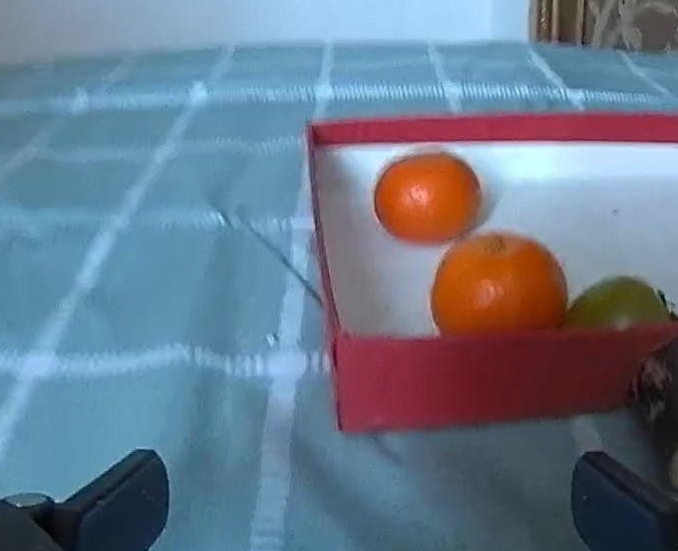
What's the distance between the surface at (615, 240) and the surface at (132, 251), in cm? Leave out the unit. -> 20.6
From the camera, how far is the surface at (383, 160), in cm? Leave out the unit. -> 35.6
What's the range from the camera to the surface at (122, 36), in cm? Leave out the unit. -> 82.3
